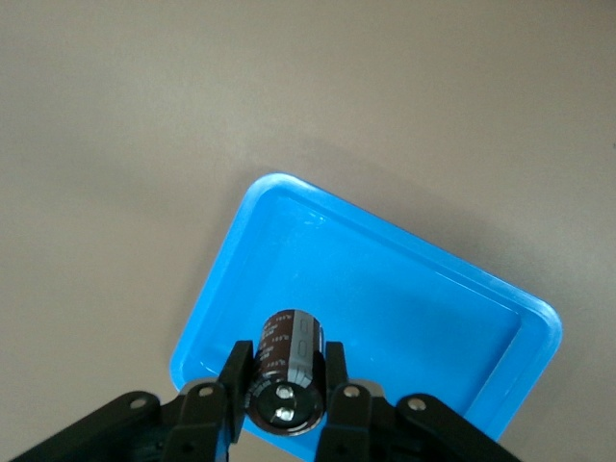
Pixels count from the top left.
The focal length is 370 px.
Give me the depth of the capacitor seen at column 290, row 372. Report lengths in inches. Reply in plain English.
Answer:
Looking through the camera, the capacitor seen at column 290, row 372 is about 5.4 inches away.
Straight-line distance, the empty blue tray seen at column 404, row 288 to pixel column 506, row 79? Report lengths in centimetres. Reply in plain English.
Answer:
From the empty blue tray seen at column 404, row 288 to pixel column 506, row 79 it is 22.4 centimetres.
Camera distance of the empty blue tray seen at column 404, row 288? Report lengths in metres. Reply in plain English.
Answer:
The z-distance from the camera to the empty blue tray seen at column 404, row 288 is 0.387 metres.
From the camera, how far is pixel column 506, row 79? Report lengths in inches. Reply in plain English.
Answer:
The distance from the camera to pixel column 506, row 79 is 13.8 inches.
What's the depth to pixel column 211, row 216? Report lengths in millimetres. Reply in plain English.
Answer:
Along the camera's viewing axis, pixel column 211, row 216 is 397 millimetres out.
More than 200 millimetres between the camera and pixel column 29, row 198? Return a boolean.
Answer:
true
